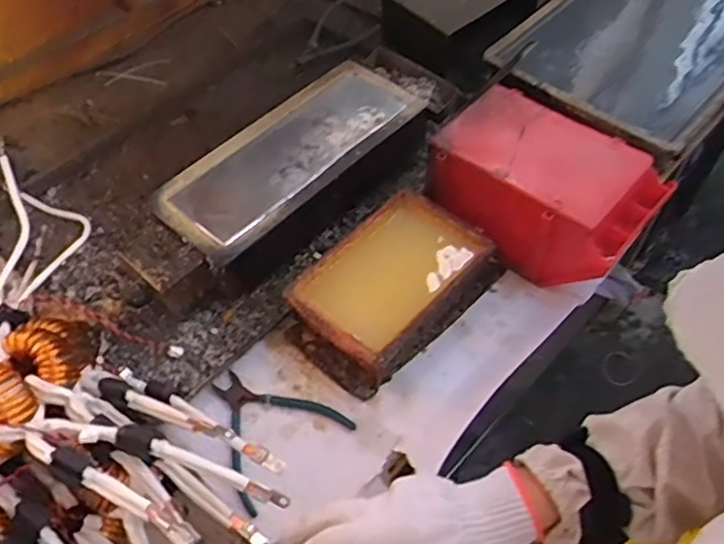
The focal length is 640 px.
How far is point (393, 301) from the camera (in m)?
0.658
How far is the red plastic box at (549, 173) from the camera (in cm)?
71.8
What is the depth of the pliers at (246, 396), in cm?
63.6
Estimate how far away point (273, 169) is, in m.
0.739
